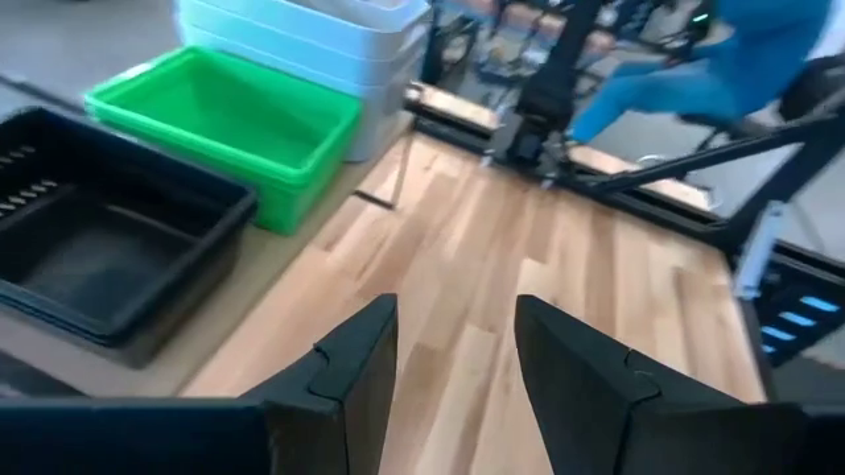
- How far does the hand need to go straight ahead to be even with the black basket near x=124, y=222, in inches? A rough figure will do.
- 7 in in the pointing direction.
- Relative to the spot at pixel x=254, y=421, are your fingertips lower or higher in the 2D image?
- The fingertips are higher in the 2D image.
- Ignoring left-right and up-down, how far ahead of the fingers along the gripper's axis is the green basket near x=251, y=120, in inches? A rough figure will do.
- About 12 in.
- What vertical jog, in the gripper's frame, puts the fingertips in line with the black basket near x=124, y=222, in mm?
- For the arm to point straight at the black basket near x=124, y=222, its up/down shift in the end effector's frame is 30 mm down.
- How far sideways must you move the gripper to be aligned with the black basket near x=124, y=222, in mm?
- Roughly 213 mm to the left for the black basket near x=124, y=222.
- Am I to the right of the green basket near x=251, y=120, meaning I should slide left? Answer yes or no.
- yes
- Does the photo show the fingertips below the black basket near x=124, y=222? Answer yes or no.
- Yes.
